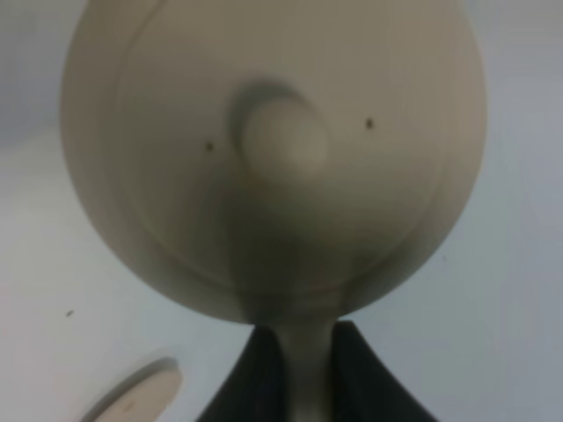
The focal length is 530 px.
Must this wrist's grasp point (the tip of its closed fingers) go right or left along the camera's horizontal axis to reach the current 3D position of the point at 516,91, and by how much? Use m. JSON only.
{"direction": "right", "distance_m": 0.167}

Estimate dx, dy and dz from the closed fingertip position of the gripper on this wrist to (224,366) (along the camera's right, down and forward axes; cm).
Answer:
(-6.8, 14.6, 50.0)

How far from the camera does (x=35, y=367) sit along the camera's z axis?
0.295 m

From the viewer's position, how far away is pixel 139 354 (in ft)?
1.308

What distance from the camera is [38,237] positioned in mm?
234

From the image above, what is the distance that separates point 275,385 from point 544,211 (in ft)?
1.358

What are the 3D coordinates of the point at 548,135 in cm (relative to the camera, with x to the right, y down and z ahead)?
(20.5, -6.0, 40.9)

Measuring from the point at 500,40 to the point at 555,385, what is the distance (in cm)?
35.3

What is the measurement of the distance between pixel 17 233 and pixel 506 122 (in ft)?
1.104

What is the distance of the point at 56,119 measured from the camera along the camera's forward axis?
0.662ft

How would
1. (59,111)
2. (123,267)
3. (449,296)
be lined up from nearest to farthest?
1. (59,111)
2. (123,267)
3. (449,296)

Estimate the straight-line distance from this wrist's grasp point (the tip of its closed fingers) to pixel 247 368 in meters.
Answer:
0.027

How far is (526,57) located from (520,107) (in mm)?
37

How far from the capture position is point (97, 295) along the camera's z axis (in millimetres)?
301

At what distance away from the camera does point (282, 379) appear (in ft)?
0.341

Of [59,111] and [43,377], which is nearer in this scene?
[59,111]

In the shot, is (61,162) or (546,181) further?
(546,181)

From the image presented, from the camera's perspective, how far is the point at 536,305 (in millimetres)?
492

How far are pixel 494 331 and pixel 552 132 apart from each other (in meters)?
0.206

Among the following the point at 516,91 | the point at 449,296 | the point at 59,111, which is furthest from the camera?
the point at 449,296

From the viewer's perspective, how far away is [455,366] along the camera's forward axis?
0.547m

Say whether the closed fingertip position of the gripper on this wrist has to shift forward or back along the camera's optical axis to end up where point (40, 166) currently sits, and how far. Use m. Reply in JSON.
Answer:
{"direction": "forward", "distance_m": 0.090}

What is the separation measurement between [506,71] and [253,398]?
357 millimetres

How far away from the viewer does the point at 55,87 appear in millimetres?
193

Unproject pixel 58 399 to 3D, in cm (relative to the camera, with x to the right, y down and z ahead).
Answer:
(-14.0, 11.8, 34.0)

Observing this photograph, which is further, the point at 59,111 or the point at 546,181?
the point at 546,181

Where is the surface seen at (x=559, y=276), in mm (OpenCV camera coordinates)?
(247, 55, 472)
